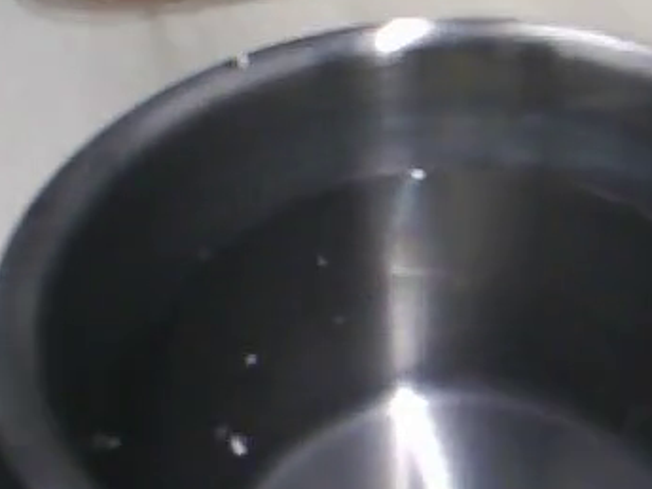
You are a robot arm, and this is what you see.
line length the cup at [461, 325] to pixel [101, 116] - 137 mm
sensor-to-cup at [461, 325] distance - 127 mm
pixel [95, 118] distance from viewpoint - 235 mm
